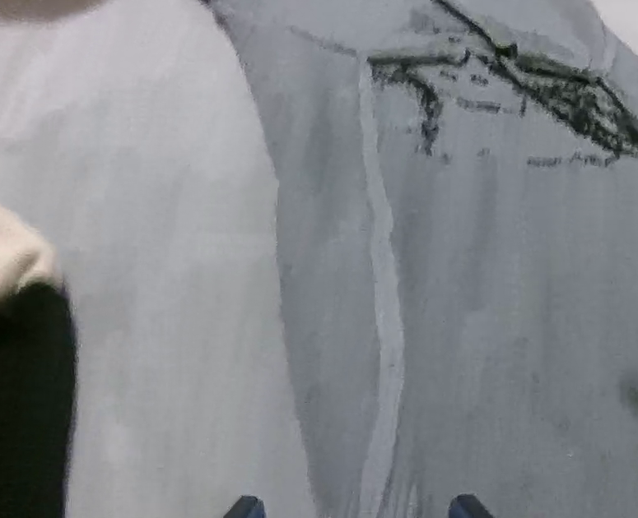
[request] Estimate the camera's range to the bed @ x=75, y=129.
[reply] around 271 mm
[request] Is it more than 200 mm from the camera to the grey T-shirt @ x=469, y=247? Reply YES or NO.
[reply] YES
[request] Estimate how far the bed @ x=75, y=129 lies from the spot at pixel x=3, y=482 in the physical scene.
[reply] around 176 mm
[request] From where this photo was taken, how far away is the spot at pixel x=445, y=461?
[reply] around 171 mm
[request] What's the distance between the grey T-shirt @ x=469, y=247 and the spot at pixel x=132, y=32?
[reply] around 241 mm
